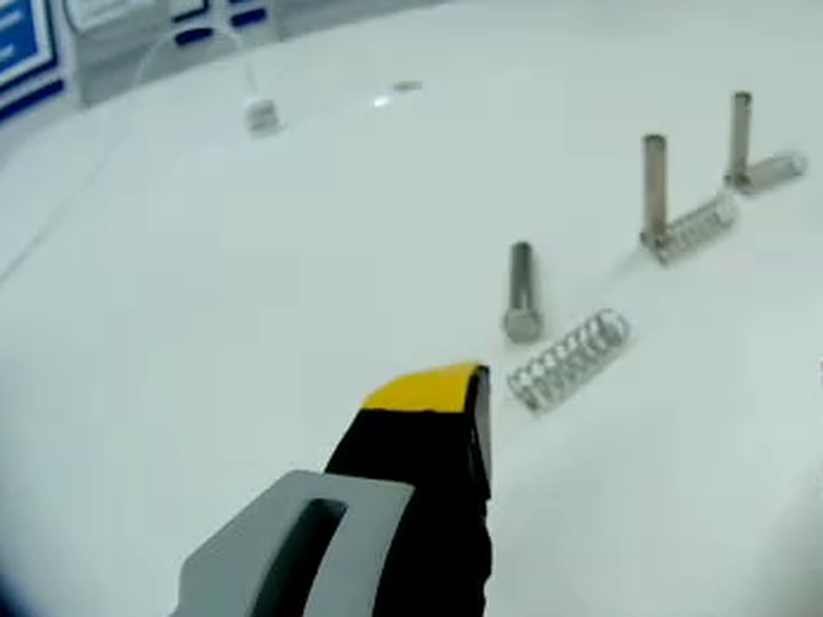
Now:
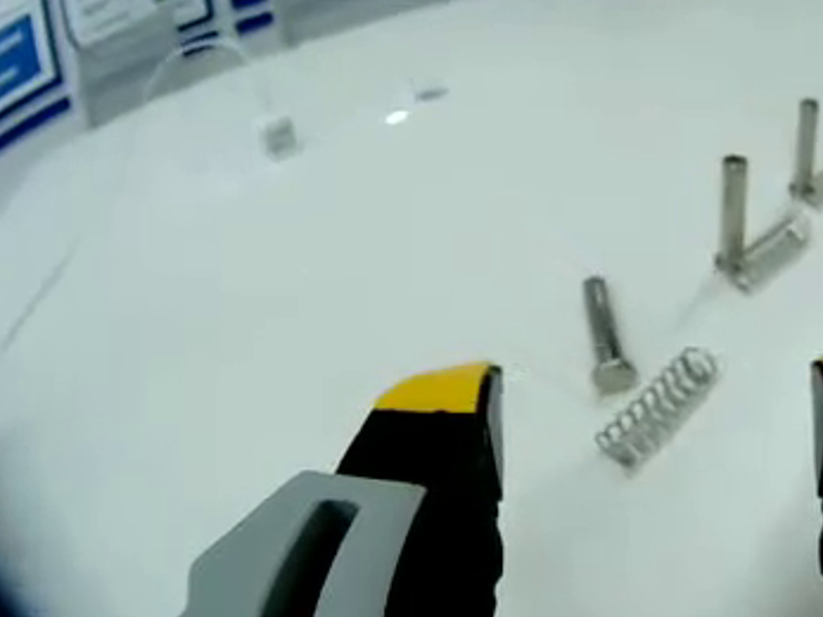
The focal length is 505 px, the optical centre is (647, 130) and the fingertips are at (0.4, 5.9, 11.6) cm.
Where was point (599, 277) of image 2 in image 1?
[527, 243]
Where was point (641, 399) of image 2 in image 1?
[552, 351]
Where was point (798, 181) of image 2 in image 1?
[732, 171]
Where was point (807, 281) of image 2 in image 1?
[731, 260]
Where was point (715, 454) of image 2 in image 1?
[629, 410]
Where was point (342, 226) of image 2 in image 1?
[313, 196]
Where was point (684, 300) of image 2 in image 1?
[606, 268]
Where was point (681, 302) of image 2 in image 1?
[603, 270]
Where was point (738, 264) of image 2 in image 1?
[660, 239]
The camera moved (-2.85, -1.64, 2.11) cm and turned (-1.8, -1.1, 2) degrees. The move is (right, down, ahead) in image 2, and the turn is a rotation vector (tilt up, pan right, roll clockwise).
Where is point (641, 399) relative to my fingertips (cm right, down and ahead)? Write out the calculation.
Same point in image 1: (552, 351)
Lens distortion: too large to triangulate
Depth by eye: about 16.0 cm
Right of the camera: about -0.2 cm
Down from the camera: about 9.5 cm
Offset = (right, down, depth) - fingertips = (-0.2, 9.5, 16.0) - (0.4, 5.9, 11.6) = (-0.6, 3.6, 4.4) cm
Between the fingers? no
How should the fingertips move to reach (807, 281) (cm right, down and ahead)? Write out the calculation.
Same point in image 1: (731, 260)
Lens distortion: too large to triangulate
Depth by eye: about 22.2 cm
Right of the camera: about 7.6 cm
Down from the camera: about 7.1 cm
Offset = (right, down, depth) - fingertips = (7.6, 7.1, 22.2) - (0.4, 5.9, 11.6) = (7.2, 1.2, 10.6) cm
Between the fingers? no
